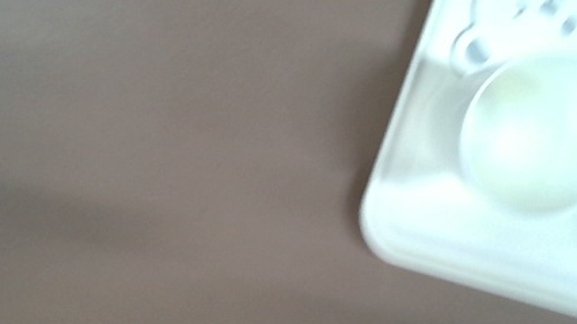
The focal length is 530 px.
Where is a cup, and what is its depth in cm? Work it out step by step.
Pixel: (541, 138)
Edge pixels: (542, 54), (542, 213)
Size in pixels = 213 − 54 = 159 px
Physical size ≈ 9.5 cm
Distance from the camera = focal length × physical size / size in pixels = 530 × 9.5 / 159 = 31.7 cm
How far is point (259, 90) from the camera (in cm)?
30.6
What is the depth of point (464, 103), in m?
0.307
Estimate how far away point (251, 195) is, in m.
0.318
